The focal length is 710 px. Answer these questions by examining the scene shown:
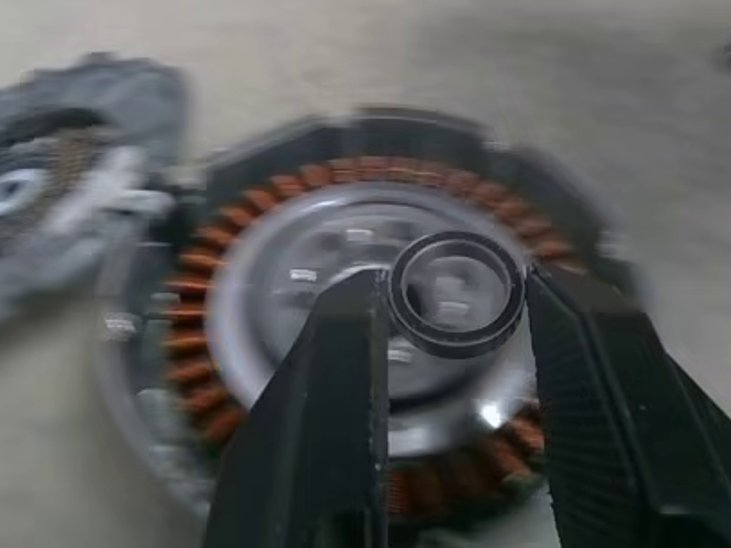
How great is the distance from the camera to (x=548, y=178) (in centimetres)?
14.2

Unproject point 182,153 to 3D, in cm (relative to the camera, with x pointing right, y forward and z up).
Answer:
(-4.3, 16.6, 2.8)

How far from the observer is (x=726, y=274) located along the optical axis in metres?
0.142

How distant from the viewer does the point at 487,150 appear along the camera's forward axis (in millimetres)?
145

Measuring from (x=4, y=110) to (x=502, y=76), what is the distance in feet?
0.416

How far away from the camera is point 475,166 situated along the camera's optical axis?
0.477ft

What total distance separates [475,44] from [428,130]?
6.6cm

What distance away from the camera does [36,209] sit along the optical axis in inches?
5.89

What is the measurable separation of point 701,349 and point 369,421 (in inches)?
3.54

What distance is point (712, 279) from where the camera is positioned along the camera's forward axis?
14.1cm

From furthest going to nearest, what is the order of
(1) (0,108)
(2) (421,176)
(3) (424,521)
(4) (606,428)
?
1. (1) (0,108)
2. (2) (421,176)
3. (3) (424,521)
4. (4) (606,428)

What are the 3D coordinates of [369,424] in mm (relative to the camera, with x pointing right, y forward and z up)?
(0, 66, -14)

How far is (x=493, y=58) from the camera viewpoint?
0.194 m

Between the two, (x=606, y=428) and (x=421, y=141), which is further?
(x=421, y=141)

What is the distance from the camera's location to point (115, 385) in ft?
0.399

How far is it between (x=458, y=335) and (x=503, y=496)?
0.024m

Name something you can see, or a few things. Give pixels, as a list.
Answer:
- tiny thin ring (462,336)

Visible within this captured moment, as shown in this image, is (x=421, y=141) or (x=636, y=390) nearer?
(x=636, y=390)
